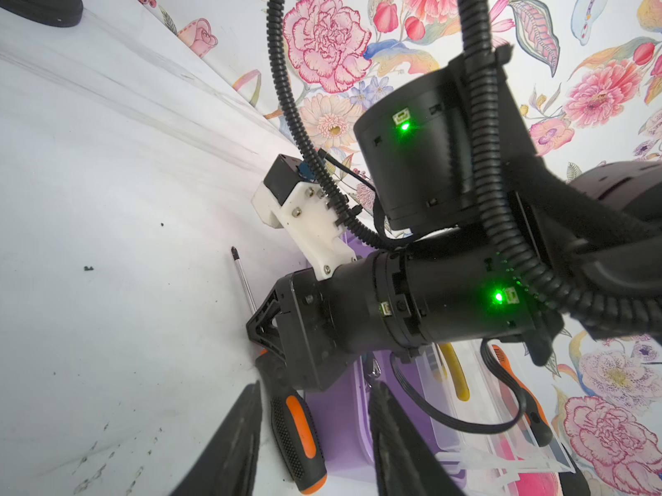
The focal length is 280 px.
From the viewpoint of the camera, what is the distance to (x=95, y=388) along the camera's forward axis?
6.04 inches

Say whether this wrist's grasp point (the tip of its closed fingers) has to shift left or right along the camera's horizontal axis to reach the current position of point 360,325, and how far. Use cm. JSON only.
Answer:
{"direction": "right", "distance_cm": 2.2}

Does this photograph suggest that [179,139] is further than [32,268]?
Yes

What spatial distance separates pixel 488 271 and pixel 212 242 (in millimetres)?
235

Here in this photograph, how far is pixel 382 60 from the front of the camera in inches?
19.72

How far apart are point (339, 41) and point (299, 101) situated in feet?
0.385

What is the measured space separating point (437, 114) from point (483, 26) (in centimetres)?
3.2

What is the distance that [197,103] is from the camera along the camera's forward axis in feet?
1.213

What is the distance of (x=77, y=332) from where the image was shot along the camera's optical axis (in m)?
0.159

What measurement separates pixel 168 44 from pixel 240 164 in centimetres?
20.6

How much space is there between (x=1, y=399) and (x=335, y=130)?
1.864ft

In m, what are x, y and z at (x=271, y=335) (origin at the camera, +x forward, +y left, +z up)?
(0.234, 0.051, -0.069)

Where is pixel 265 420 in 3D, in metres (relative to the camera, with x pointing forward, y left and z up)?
(0.220, 0.052, -0.128)

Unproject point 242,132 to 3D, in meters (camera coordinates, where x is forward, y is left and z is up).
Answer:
(0.419, 0.138, 0.167)

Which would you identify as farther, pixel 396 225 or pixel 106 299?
pixel 106 299

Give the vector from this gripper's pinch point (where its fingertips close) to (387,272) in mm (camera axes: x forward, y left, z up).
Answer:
(64, -37, 36)

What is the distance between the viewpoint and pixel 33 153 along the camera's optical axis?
0.186 metres

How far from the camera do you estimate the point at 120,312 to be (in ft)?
0.592

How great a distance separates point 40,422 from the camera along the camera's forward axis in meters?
0.132

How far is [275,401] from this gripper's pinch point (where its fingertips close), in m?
0.143

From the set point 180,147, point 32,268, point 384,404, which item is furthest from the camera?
point 180,147

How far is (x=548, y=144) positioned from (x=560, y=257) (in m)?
0.691

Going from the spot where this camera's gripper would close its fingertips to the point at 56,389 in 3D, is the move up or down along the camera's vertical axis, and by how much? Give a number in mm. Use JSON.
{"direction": "down", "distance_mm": 22}

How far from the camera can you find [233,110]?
1.411ft

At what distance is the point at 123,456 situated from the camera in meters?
0.149

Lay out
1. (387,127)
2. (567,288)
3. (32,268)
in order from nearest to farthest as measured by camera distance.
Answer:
(567,288) < (387,127) < (32,268)

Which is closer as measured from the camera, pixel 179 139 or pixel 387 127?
pixel 387 127
